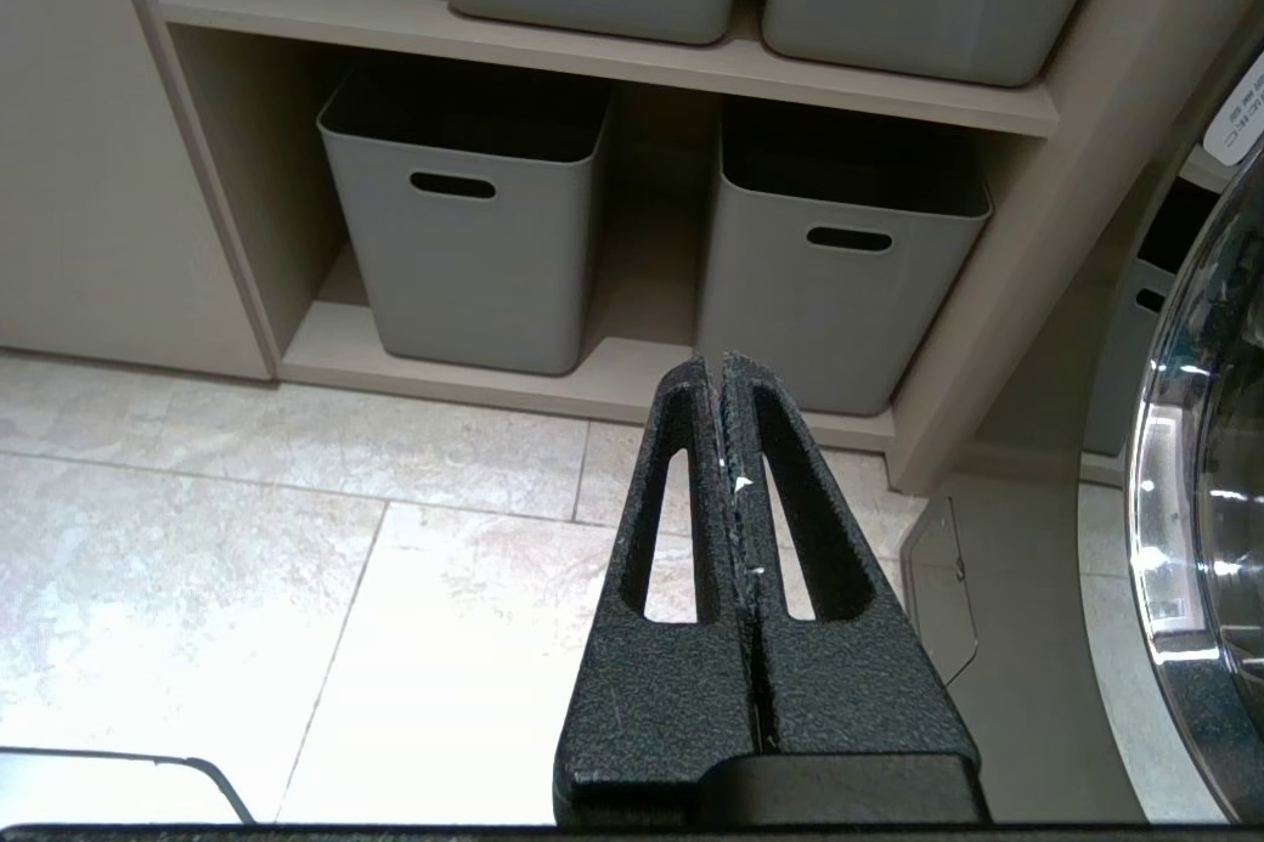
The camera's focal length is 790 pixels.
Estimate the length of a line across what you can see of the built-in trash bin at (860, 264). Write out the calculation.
Real span ≈ 24.4 cm
Edges: (709, 245), (953, 276)
Span in pixels = √((953 - 709)² + (276 - 245)²) = 246 px
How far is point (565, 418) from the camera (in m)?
0.942
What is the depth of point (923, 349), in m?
0.878
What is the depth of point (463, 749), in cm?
67.7
